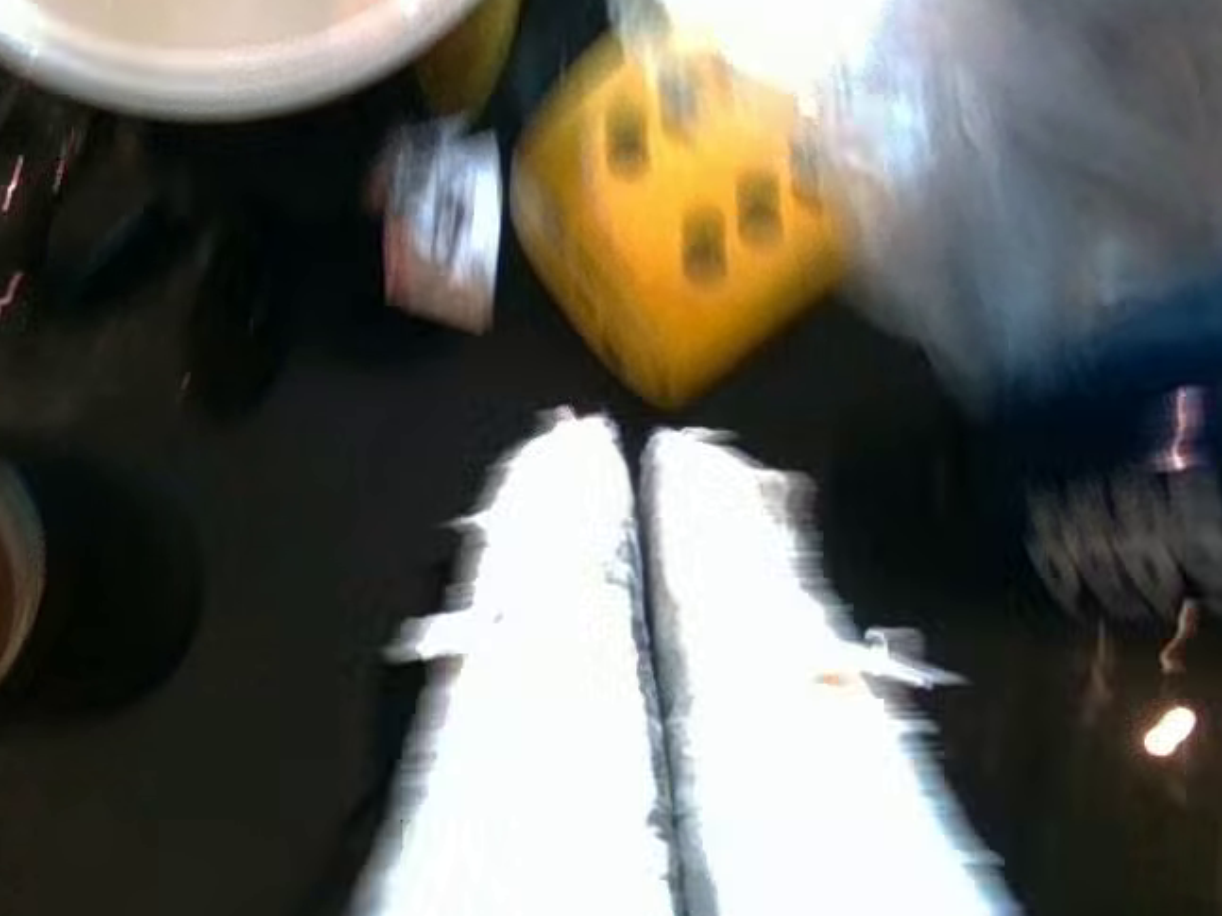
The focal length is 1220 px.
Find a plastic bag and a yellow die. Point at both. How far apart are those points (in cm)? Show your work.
Plastic bag: pixel (1096, 53), depth: about 23.3 cm
Yellow die: pixel (677, 233), depth: about 21.7 cm
Gap across the image: about 9.3 cm
Depth gap = 23.3 - 21.7 = 1.6 cm
Straight-line distance = sqrt(gap across the image^2 + depth gap^2) = sqrt(9.3^2 + 1.6^2) = 9.4 cm
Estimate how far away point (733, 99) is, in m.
0.220
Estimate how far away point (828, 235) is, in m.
0.225
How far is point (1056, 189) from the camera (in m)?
0.234
